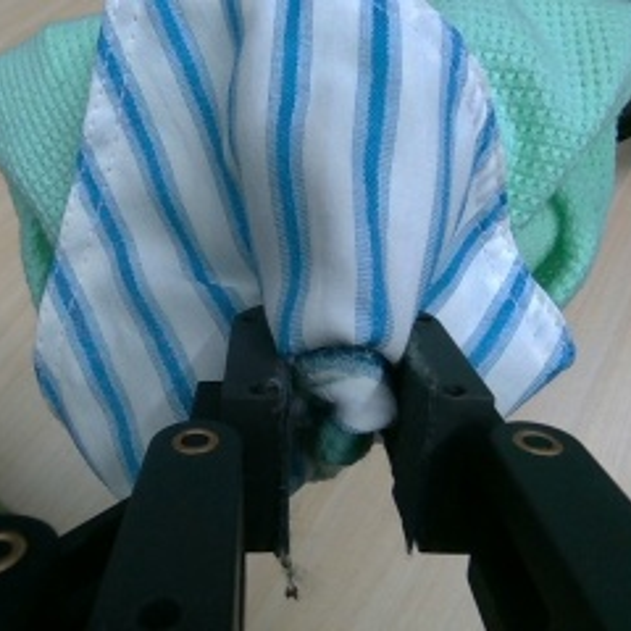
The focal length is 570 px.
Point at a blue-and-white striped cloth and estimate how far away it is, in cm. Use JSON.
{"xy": [290, 185], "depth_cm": 8.1}
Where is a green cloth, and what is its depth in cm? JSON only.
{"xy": [566, 51], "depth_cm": 9.9}
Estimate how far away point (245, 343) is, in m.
0.09
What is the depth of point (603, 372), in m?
0.29
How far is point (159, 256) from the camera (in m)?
0.10
